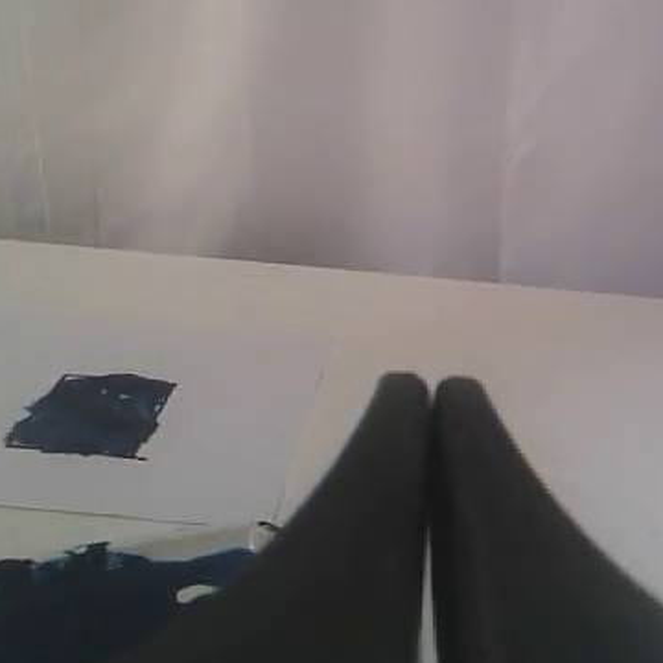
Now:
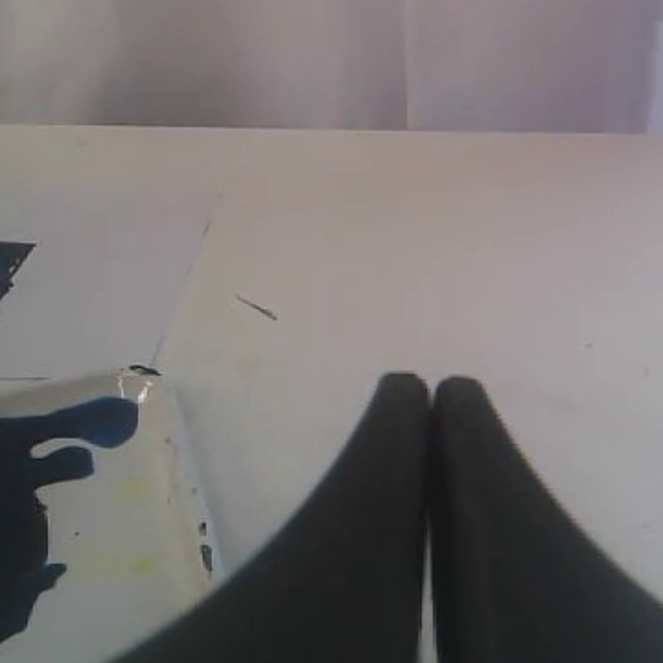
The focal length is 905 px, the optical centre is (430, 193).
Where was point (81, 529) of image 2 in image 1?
out of view
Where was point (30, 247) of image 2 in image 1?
[173, 386]
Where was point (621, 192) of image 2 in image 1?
out of view
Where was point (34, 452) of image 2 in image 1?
[179, 596]
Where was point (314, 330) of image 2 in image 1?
hidden
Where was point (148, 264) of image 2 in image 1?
[271, 411]
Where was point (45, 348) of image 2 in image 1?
[186, 492]
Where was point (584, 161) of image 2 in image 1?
out of view
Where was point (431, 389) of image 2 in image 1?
on the gripper
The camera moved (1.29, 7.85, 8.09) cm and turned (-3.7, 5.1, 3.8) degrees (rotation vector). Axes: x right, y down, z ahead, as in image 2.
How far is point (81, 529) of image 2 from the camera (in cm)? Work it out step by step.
Match in image 1: out of view, so can't triangulate
Depth by eye ≈ 36.7 cm
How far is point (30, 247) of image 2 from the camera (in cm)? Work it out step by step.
Match in image 1: (173, 386)
Lens distortion: small
With the camera's turn undone = (173, 386) rotated by (3.7, -5.1, -3.8) degrees = (99, 350)
Shift in y = 350 - 247 = 103 px
Pixels from centre = 350 - 193 = 157 px
Depth = (focal length × move down - pixels from centre × move ahead) / shift = (905 × 7.85 - 157 × 8.09) / 103 = (7104.25 - 1270.13) / 103 = 5834.12 / 103 = 56.6 cm
